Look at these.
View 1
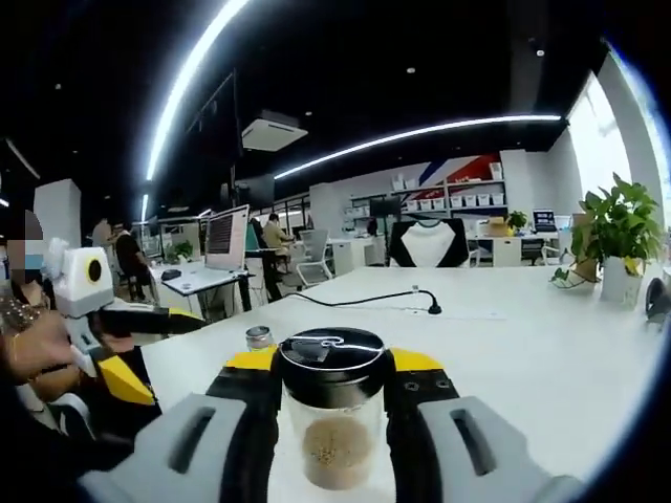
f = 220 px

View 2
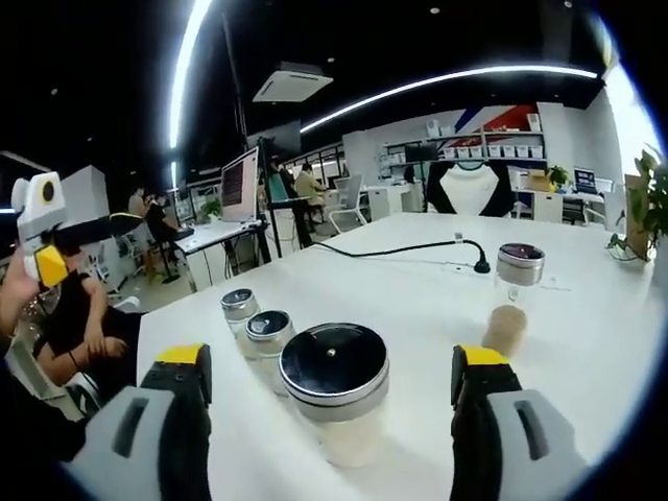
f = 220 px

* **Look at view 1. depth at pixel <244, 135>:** 2.77m
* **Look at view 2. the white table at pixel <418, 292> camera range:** 0.36m
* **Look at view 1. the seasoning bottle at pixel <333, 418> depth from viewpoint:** 0.08m
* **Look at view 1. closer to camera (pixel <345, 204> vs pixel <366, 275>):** pixel <366, 275>
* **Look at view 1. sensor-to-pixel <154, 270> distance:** 2.00m
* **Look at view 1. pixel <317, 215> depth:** 6.26m
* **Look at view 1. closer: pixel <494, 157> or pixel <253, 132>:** pixel <253, 132>
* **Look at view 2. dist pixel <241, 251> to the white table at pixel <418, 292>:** 2.52m
